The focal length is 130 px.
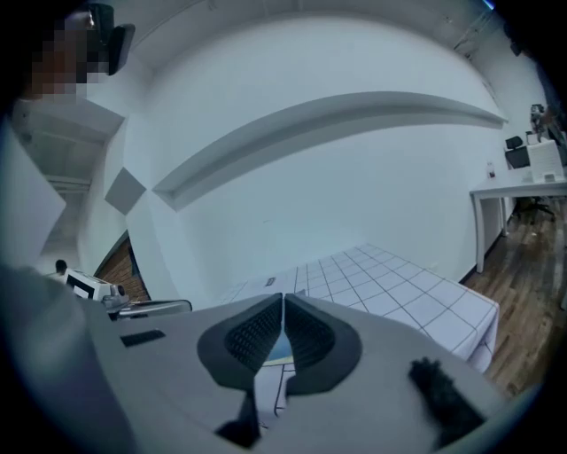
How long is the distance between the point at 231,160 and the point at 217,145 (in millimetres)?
126

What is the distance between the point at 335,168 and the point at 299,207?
10.75 inches

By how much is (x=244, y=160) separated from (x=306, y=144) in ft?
1.099

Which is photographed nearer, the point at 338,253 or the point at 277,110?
the point at 277,110

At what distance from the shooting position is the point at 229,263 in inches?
28.62

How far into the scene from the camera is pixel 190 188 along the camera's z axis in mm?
716

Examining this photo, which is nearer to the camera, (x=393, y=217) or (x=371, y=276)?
(x=371, y=276)

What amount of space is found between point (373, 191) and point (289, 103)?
0.588 metres

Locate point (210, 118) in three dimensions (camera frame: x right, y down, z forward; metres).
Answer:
(-0.378, -0.546, 0.508)

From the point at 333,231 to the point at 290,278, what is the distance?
31.2cm

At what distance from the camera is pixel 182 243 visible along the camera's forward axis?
0.725m

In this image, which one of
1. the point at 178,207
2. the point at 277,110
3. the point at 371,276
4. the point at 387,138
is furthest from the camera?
the point at 178,207

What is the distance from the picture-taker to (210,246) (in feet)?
2.402

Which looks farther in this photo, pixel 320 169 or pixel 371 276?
pixel 320 169

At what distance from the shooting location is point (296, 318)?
0.084 m

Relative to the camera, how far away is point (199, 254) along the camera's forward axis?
74.7cm

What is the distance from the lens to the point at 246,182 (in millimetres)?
675

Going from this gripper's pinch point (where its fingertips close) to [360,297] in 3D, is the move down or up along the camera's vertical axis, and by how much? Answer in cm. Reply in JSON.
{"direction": "down", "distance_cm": 12.6}

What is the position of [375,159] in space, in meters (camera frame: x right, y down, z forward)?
(0.477, -0.363, 0.591)

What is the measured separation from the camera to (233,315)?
0.067m

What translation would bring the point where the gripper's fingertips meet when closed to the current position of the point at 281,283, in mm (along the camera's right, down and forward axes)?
(-12, 190, 447)

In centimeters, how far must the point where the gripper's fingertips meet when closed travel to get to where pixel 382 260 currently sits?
47.1

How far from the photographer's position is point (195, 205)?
721mm

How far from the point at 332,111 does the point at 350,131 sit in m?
0.145

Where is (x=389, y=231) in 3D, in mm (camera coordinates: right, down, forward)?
(557, 25, 614)

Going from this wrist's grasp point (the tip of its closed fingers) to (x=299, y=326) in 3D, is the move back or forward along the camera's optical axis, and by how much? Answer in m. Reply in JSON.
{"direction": "back", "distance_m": 0.026}

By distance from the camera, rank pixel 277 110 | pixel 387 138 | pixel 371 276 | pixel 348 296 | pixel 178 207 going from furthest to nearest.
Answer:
pixel 178 207
pixel 387 138
pixel 277 110
pixel 371 276
pixel 348 296
